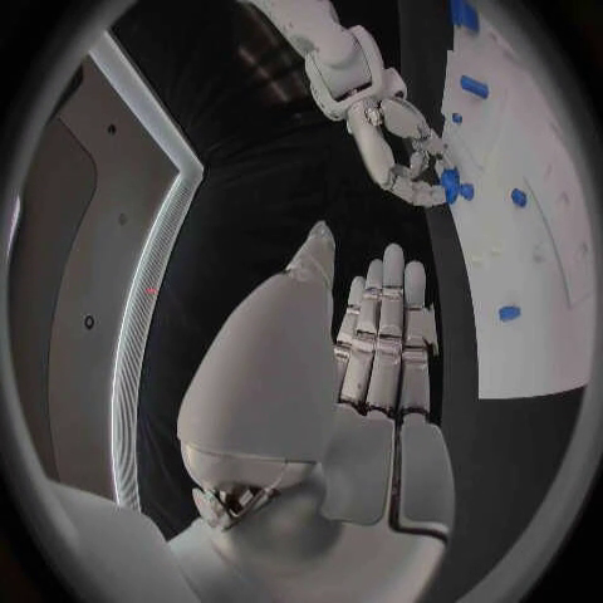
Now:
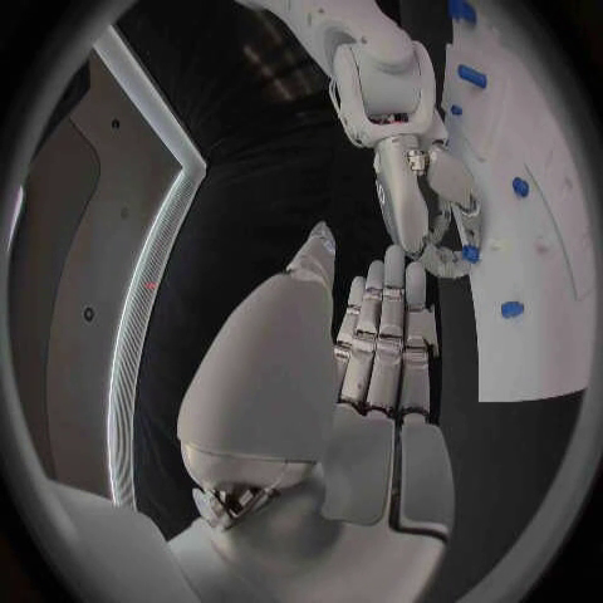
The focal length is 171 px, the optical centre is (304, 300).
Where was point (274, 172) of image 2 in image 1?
[272, 174]
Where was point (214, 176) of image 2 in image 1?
[212, 179]
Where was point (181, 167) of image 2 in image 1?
[178, 171]
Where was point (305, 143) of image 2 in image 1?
[303, 144]
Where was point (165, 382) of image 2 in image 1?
[166, 386]
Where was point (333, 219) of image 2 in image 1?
[332, 219]
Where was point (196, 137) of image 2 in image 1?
[193, 140]
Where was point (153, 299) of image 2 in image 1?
[153, 304]
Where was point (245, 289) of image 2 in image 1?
[245, 291]
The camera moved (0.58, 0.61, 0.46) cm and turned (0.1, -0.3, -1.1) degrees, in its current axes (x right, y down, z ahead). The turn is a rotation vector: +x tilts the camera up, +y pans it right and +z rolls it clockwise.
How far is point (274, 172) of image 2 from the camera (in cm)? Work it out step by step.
In image 1: (272, 174)
Lens distortion: too large to triangulate
Depth ~ 102.4 cm
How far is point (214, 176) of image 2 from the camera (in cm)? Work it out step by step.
In image 1: (212, 179)
Lens distortion: too large to triangulate
Depth ~ 132.8 cm
